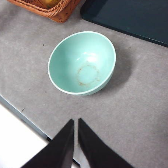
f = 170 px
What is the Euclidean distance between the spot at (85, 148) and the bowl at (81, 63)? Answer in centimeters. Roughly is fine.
Approximately 26 centimeters.
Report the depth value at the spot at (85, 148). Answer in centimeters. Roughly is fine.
Approximately 9 centimeters.
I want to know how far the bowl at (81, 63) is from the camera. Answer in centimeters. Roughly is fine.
Approximately 33 centimeters.
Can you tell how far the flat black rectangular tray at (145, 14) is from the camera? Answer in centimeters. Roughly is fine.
Approximately 34 centimeters.
